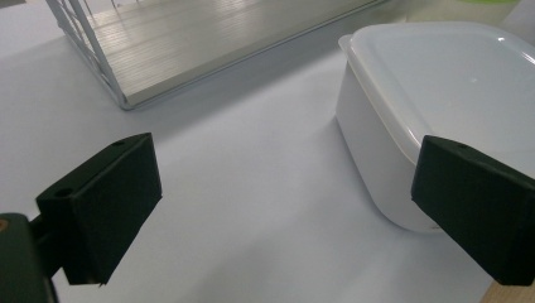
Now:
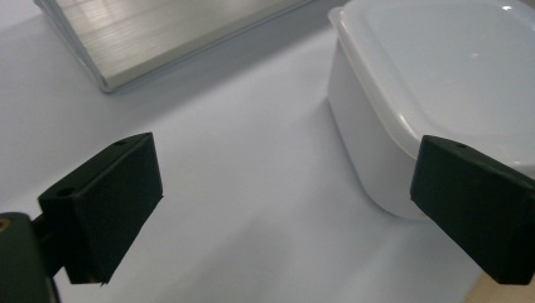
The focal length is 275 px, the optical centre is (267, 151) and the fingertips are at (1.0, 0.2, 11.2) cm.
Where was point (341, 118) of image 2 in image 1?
[350, 135]
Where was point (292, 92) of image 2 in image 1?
[302, 112]
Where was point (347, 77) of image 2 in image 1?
[355, 96]
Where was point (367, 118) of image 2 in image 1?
[377, 135]
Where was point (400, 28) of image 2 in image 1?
[405, 54]
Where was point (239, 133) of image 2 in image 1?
[250, 149]
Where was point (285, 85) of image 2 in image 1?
[296, 104]
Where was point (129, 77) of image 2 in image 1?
[148, 95]
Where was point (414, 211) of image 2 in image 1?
[424, 224]
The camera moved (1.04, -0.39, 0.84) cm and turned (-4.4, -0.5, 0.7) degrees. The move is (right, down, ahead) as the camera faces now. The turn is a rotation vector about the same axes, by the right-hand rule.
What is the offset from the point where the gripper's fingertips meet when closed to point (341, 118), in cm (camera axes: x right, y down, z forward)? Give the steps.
Match in image 1: (350, 135)
Lens distortion: small
With the camera's turn undone = (350, 135) rotated by (4.4, 0.5, -0.7) degrees = (353, 113)
Disparity in x = 353 - 341 = 12 px
Pixels from centre = 353 - 267 = 86 px
Depth = (focal length * move right - pixels from centre * move ahead) / disparity = (275 * 1.04 - 86 * 0.84) / 12 = (286 - 72.24) / 12 = 213.76 / 12 = 17.8 cm
Right of the camera = (x - centre x) * depth / focal length = (341 - 267) * 17.8 / 275 = 4.8 cm
Down from the camera = (y - centre y) * depth / focal length = (118 - 151) * 17.8 / 275 = -2.1 cm
Offset = (right, down, depth) - fingertips = (4.8, -2.1, 17.8) - (1.0, 0.2, 11.2) = (3.8, -2.3, 6.6) cm
Is that point where the fingertips would close? no
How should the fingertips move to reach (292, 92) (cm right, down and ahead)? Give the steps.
Match in image 1: (302, 112)
Lens distortion: small
With the camera's turn undone = (302, 112) rotated by (4.4, 0.5, -0.7) degrees = (304, 90)
Disparity in x = 304 - 292 = 12 px
Pixels from centre = 304 - 267 = 37 px
Depth = (focal length * move right - pixels from centre * move ahead) / disparity = (275 * 1.04 - 37 * 0.84) / 12 = (286 - 31.08) / 12 = 254.92 / 12 = 21.2 cm
Right of the camera = (x - centre x) * depth / focal length = (292 - 267) * 21.2 / 275 = 1.9 cm
Down from the camera = (y - centre y) * depth / focal length = (92 - 151) * 21.2 / 275 = -4.5 cm
Offset = (right, down, depth) - fingertips = (1.9, -4.5, 21.2) - (1.0, 0.2, 11.2) = (0.9, -4.7, 10.0) cm
Is that point where the fingertips would close? no
